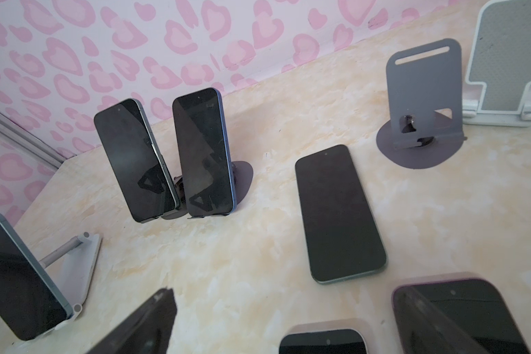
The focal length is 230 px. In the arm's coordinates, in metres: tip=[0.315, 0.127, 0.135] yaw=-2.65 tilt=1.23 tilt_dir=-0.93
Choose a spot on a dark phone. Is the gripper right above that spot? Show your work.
Dark phone: pixel (343, 239)
Where the gripper would land: (340, 342)
Gap right in the image ~ 0.016 m
Gap up in the image ~ 0.077 m
Image right, in the arm's axes = (cos(yaw), sin(yaw)) = (cos(-2.65), sin(-2.65)) = (-0.882, -0.472)
Image up, in the arm's axes = (-sin(yaw), cos(yaw)) = (0.472, -0.882)
Move = gap right * image right + gap up * image up = 0.016 * (-0.882, -0.472) + 0.077 * (0.472, -0.882) = (0.022, -0.075) m
Goal = tip + move = (0.315, 0.127) + (0.022, -0.075) = (0.337, 0.052) m
Length of the move = sqrt(0.022**2 + (-0.075)**2) = 0.078 m
Lined up (within 0.02 m)? 0.078 >= 0.02, so no
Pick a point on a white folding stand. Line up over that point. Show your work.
White folding stand: pixel (528, 24)
Where the gripper would land: (340, 342)
Gap right in the image ~ 0.210 m
Gap up in the image ~ 0.191 m
Image right, in the arm's axes = (cos(yaw), sin(yaw)) = (cos(-2.65), sin(-2.65)) = (-0.882, -0.472)
Image up, in the arm's axes = (-sin(yaw), cos(yaw)) = (0.472, -0.882)
Move = gap right * image right + gap up * image up = 0.210 * (-0.882, -0.472) + 0.191 * (0.472, -0.882) = (-0.095, -0.268) m
Goal = tip + move = (0.315, 0.127) + (-0.095, -0.268) = (0.220, -0.141) m
Length of the move = sqrt((-0.095)**2 + (-0.268)**2) = 0.284 m
Lined up before the move (within 0.02 m)? 0.284 >= 0.02, so no
